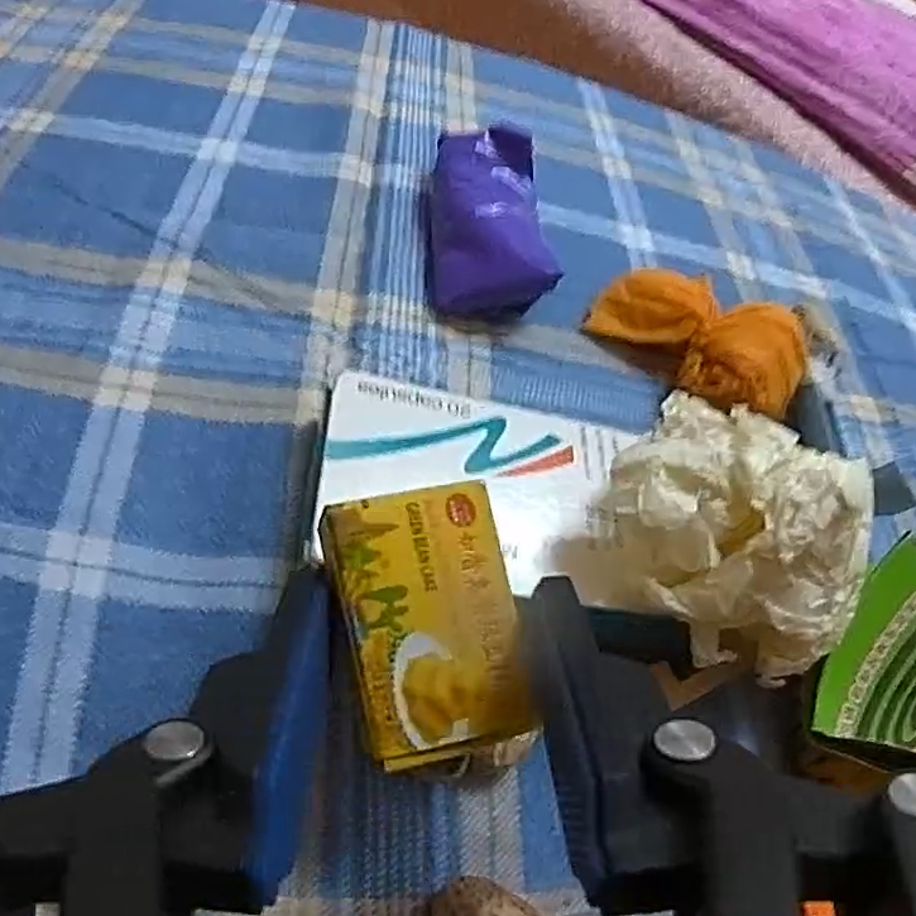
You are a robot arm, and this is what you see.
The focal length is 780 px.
What width must the gripper clear to close on the small yellow cake box at (418, 566)?
A. 2.5 centimeters
B. 1.2 centimeters
C. 0.5 centimeters
Answer: A
distance camera the tissue at (741, 527)
A. 13.4 centimeters
B. 28.5 centimeters
Answer: A
